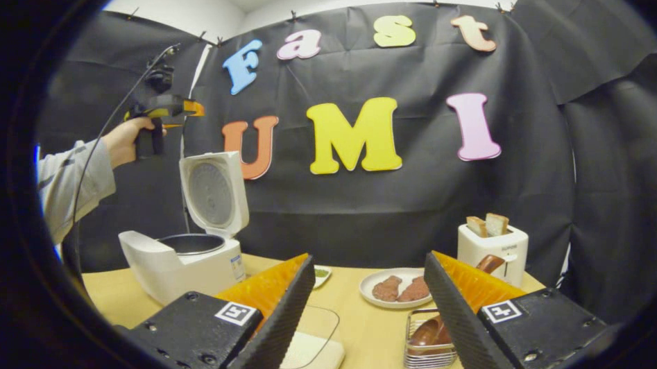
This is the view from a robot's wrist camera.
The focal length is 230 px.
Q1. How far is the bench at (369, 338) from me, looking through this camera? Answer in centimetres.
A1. Close to 31.8 cm.

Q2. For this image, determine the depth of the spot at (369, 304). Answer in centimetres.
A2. 44.7 cm or so.

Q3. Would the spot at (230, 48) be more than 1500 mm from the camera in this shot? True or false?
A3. False.

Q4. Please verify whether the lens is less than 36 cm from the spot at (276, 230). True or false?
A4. False.

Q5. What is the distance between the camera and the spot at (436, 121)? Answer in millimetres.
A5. Around 629 mm.

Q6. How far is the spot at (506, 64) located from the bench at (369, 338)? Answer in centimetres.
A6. It's about 102.6 cm.

